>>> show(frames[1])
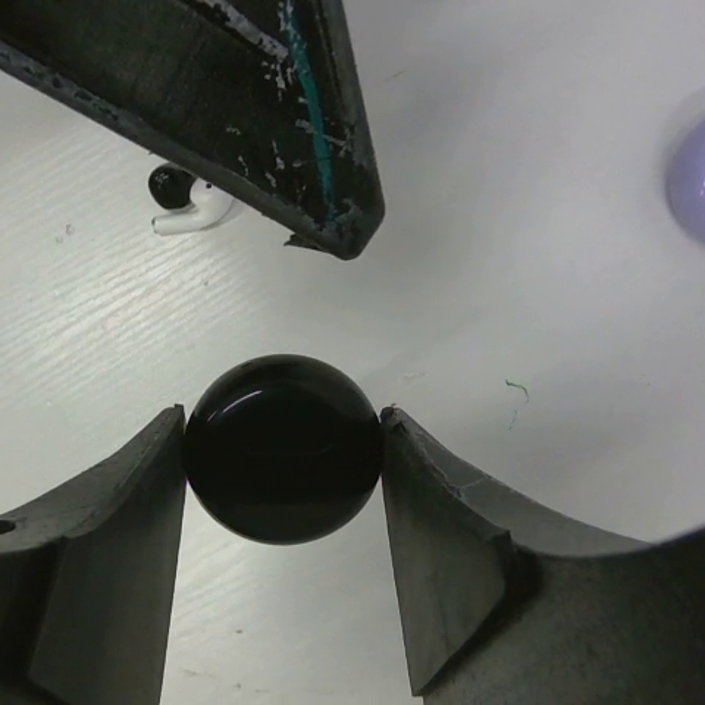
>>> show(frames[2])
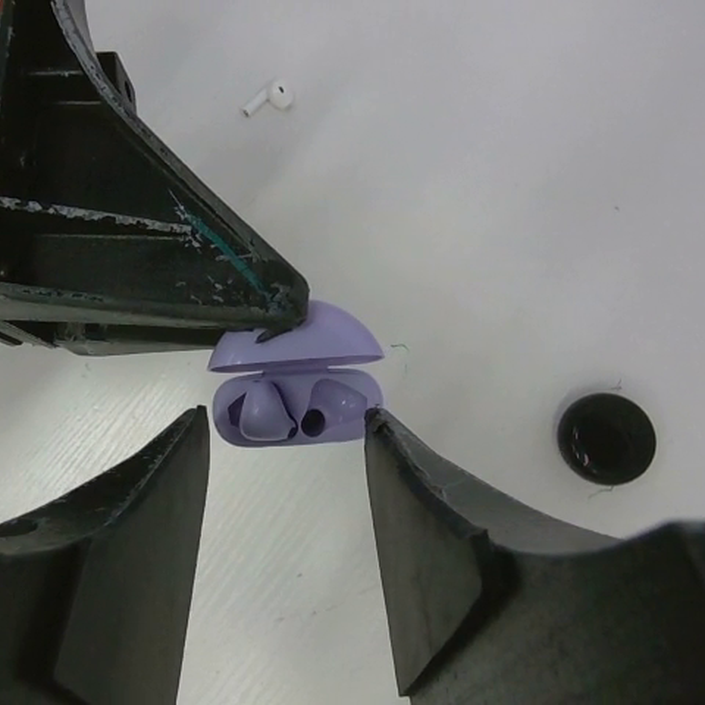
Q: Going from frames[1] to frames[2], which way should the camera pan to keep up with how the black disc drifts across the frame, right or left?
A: Right
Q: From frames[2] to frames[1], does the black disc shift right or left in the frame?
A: Left
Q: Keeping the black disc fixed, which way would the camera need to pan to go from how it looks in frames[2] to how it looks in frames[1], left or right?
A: Right
